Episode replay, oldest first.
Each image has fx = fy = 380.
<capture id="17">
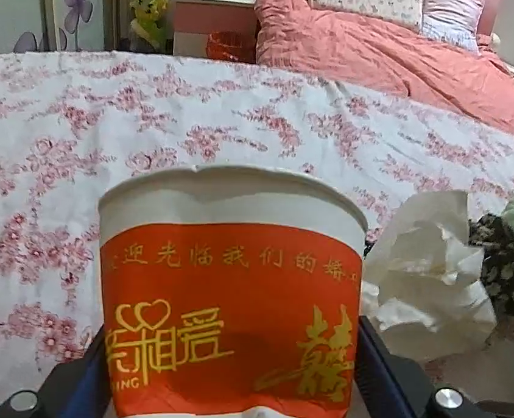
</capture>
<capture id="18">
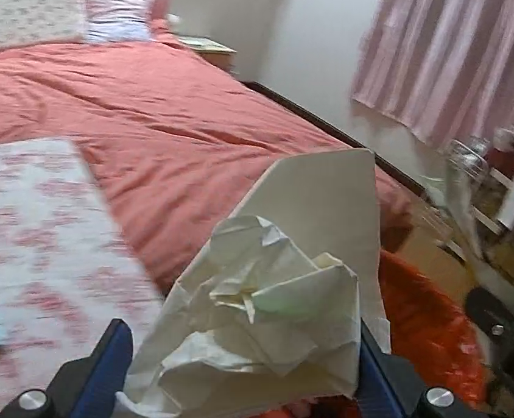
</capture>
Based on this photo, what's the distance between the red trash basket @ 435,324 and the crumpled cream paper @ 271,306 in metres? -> 0.364 meters.
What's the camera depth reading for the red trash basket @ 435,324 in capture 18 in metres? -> 0.377 meters.
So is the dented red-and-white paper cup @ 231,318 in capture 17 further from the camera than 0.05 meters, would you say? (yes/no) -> Yes.
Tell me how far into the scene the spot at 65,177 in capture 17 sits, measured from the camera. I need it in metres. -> 0.218 meters.
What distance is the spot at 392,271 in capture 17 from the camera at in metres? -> 0.152 meters.
